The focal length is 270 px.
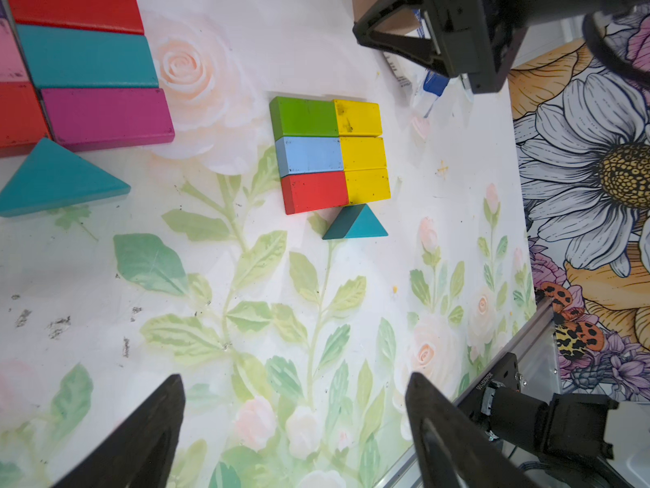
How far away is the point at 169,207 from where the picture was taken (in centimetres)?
17.6

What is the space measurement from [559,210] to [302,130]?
57.9 centimetres

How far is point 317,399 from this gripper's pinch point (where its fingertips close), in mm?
174

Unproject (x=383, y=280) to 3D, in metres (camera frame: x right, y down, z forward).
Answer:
(0.061, 0.037, 0.305)

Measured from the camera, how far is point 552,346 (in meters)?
0.608

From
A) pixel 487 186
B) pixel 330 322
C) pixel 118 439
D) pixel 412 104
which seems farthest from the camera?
pixel 487 186

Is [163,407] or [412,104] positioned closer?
[163,407]

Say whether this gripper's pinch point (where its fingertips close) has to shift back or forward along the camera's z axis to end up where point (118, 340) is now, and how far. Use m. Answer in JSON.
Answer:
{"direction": "forward", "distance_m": 0.061}

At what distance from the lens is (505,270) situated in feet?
1.611

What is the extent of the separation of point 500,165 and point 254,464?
0.530 m

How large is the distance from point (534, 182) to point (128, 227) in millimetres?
696

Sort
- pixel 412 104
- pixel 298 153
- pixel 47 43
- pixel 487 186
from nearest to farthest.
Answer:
pixel 47 43 < pixel 298 153 < pixel 412 104 < pixel 487 186

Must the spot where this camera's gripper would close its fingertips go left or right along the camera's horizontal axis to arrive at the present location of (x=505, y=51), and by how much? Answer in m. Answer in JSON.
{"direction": "right", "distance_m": 0.108}

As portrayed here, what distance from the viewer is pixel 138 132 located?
0.503 feet

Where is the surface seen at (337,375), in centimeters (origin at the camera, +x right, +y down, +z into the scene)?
(1.0, 11.6, 26.4)

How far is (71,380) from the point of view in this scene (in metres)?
0.144

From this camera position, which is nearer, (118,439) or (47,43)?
(118,439)

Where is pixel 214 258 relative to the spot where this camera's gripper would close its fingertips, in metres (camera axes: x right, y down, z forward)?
(-0.072, -0.038, 0.098)

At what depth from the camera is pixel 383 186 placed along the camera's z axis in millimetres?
287

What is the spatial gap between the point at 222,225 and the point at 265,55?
0.140m

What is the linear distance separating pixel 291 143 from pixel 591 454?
0.422m

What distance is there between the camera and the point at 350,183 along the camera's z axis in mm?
259

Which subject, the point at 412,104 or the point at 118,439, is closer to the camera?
the point at 118,439

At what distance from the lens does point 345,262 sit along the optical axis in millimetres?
273

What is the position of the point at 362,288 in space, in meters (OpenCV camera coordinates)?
(0.037, 0.042, 0.287)

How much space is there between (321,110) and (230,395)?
23.0cm

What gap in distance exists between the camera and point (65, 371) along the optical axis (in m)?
0.142
